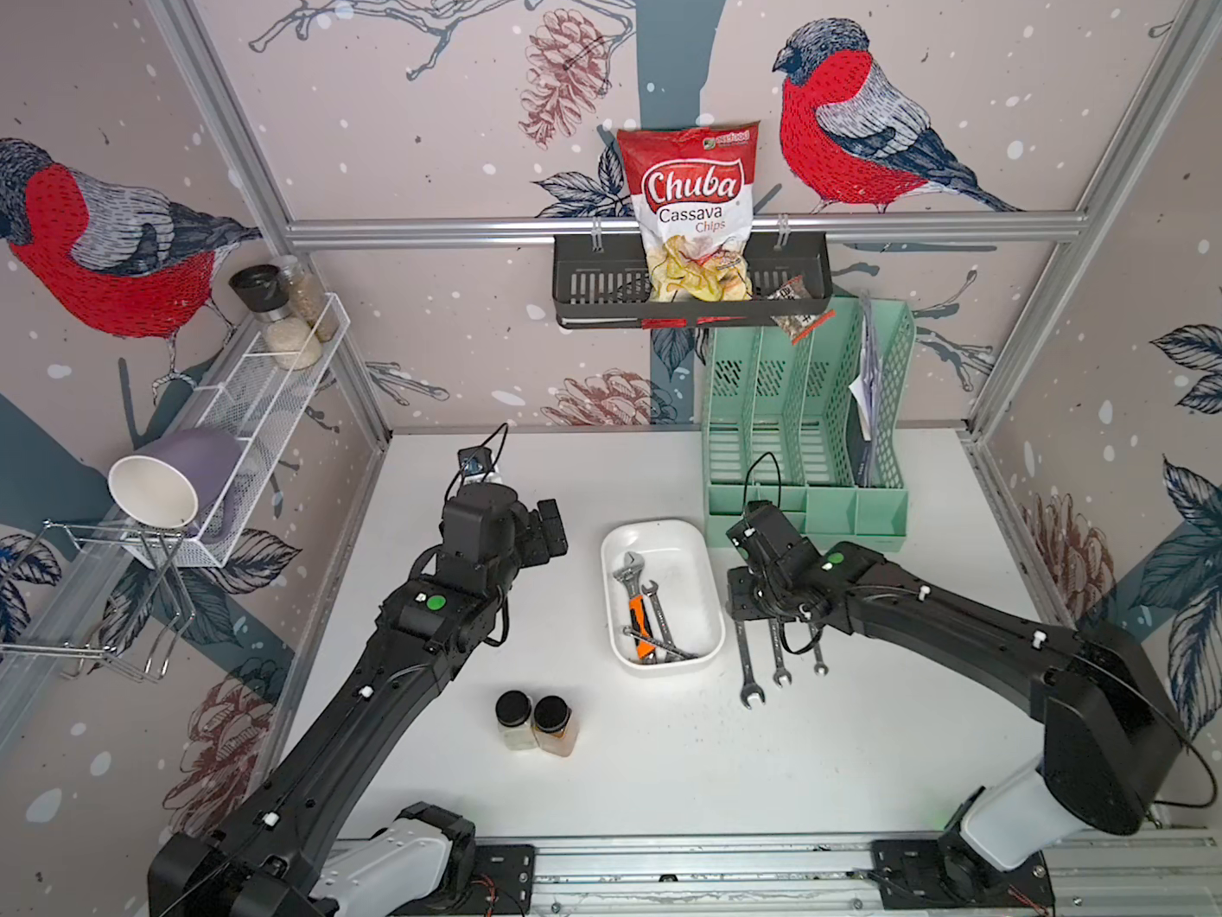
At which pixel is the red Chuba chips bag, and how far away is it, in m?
(690, 187), 0.819 m
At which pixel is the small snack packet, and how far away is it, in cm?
(796, 326), 91.5 cm
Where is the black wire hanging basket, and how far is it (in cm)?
(599, 279), 96.5 cm
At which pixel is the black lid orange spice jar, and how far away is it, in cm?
(555, 729), 77.4 cm
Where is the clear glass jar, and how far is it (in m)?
(306, 295), 0.864 m
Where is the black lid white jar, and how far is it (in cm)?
(264, 288), 79.2 cm
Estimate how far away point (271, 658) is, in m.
0.930
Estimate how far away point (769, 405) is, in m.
1.245
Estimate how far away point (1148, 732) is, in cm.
46.5
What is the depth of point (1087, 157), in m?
0.890
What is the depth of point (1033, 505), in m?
1.115
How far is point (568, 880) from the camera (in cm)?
75.8
